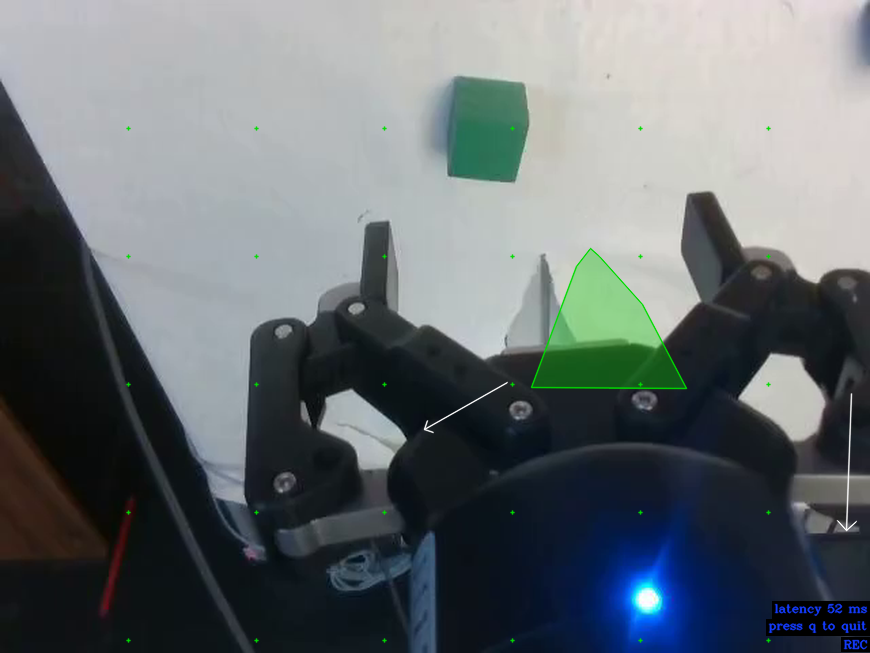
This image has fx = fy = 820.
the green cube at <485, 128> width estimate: 2.0 in
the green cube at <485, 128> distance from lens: 21.6 in
